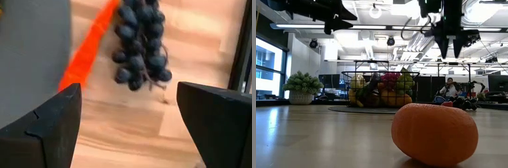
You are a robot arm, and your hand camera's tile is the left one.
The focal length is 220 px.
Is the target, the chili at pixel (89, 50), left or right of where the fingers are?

left

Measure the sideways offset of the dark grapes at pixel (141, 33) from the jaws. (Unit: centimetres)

2.6 right

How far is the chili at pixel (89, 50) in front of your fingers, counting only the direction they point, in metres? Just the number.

0.157

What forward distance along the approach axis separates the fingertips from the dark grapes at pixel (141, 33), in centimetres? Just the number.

15.9

